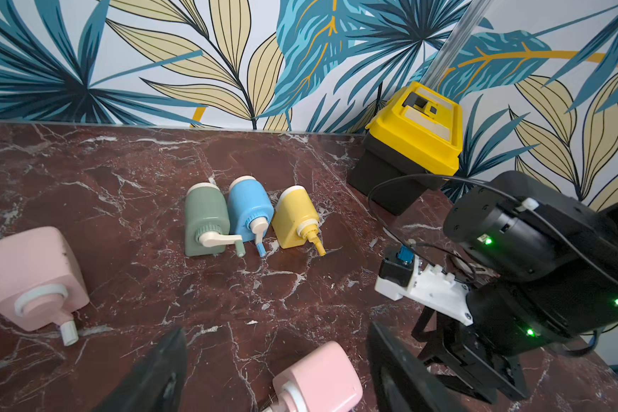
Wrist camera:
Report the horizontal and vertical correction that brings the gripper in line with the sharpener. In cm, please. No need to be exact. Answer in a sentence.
The sideways and vertical offset from the gripper's axis to the sharpener is 4 cm to the right and 16 cm down.
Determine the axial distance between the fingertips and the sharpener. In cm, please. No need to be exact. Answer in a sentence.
The approach-axis offset between the TCP and the sharpener is 7 cm.
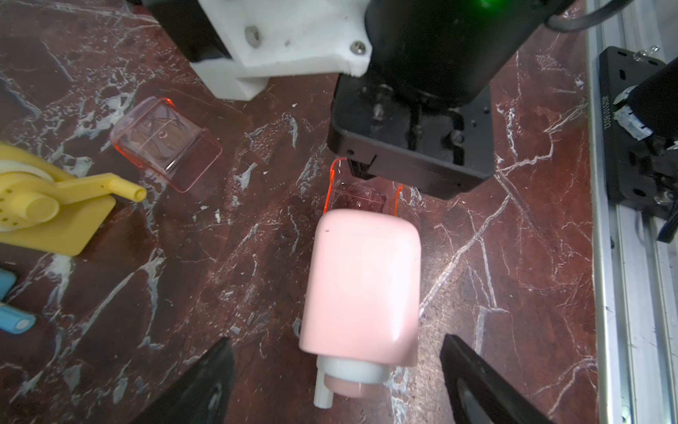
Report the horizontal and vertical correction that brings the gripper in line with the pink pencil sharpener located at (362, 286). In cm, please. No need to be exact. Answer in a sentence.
The sideways and vertical offset from the gripper's axis to the pink pencil sharpener is 1 cm to the right and 1 cm up.
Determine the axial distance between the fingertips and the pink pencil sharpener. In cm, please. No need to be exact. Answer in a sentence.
The approach-axis offset between the TCP and the pink pencil sharpener is 2 cm.
